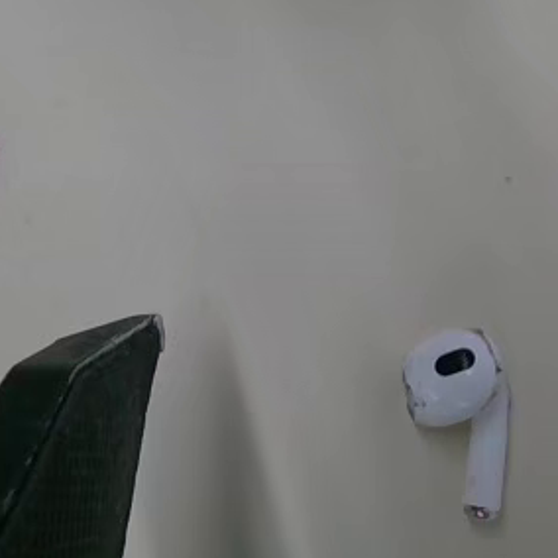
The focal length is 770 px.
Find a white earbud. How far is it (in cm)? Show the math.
Position in the image: (454, 372)
Edges: (448, 330), (477, 518)
Size in the image = sqrt((477 - 448)**2 + (518 - 330)**2) = 190 px
Physical size ~ 3.2 cm
Depth = focal length * physical size / size in the image = 770 * 3.2 / 190 = 13.0 cm
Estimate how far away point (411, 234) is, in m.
0.135
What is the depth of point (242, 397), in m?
0.130
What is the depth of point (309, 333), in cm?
13.2
